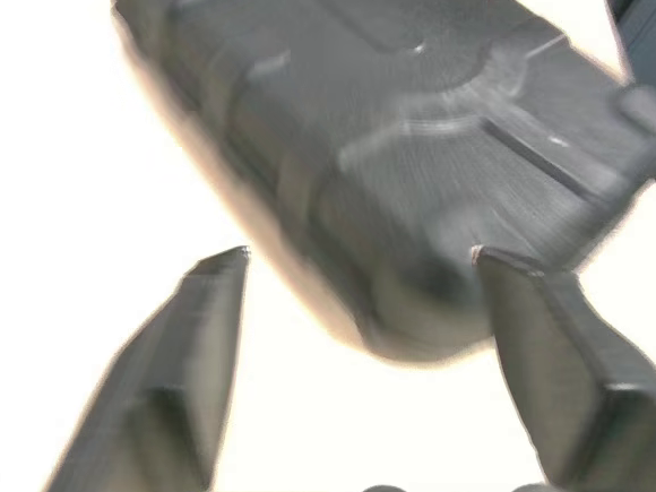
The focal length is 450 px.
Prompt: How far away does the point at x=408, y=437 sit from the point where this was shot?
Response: ~0.149 m

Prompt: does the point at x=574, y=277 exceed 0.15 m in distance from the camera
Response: No

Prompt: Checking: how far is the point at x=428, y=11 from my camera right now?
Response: ~0.185 m

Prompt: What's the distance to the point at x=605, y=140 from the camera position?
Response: ~0.151 m

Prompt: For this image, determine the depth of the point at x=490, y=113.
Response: ~0.185 m

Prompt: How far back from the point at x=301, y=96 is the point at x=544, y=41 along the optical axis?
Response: ~0.068 m

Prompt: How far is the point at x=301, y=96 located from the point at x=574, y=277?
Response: ~0.101 m

